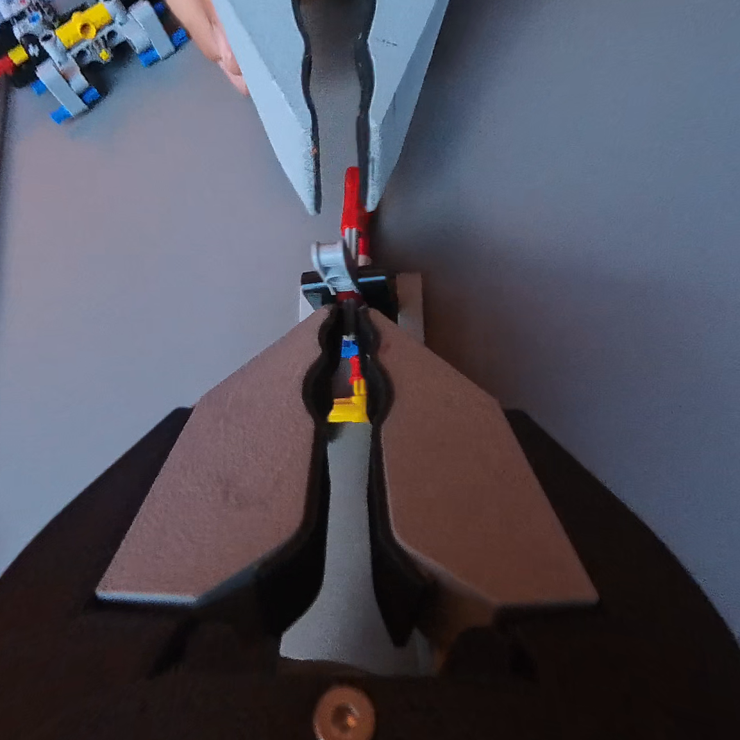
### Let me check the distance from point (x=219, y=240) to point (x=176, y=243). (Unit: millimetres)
19 mm.

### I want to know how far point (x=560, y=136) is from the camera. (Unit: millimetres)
181 mm.

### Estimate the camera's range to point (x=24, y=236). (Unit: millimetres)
215 mm.

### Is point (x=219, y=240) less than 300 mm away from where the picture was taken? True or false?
True.

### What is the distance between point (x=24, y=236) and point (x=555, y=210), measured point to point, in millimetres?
215 mm.

